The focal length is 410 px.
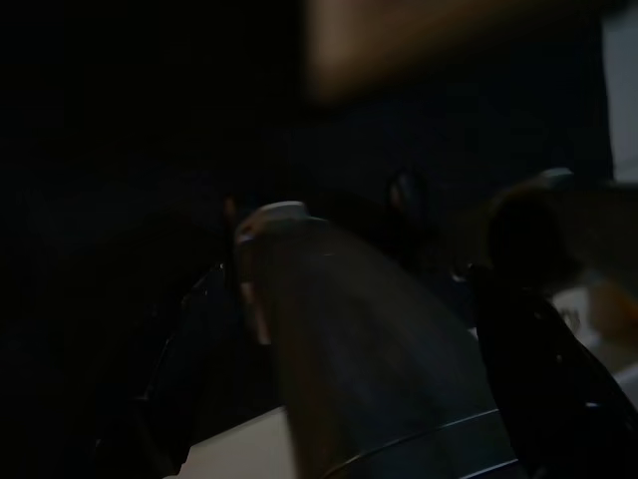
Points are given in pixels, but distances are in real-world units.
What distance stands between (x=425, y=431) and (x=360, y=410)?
1.9cm

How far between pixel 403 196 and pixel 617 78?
51.6 centimetres

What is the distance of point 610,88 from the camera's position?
2.609 feet

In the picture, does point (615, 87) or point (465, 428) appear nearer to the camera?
point (465, 428)

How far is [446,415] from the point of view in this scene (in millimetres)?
102

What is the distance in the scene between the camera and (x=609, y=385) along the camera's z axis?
0.070 metres

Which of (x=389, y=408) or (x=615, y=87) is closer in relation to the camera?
(x=389, y=408)

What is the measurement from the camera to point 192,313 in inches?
3.52

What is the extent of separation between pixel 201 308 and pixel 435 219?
0.658 metres

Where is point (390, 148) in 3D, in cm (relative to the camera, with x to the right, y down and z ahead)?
(10.8, -14.1, 65.3)

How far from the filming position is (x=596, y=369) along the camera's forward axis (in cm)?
7.2

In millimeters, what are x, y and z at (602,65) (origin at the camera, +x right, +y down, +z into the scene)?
(538, -328, 779)

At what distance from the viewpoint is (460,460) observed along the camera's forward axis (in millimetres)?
93

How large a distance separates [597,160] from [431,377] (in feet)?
3.015

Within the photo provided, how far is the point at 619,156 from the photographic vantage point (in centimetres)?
81.9

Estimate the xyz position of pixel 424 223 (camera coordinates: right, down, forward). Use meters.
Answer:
(0.172, -0.022, 0.693)

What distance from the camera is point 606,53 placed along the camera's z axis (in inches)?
30.40

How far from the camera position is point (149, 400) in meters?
0.069

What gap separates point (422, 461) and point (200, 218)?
0.533m
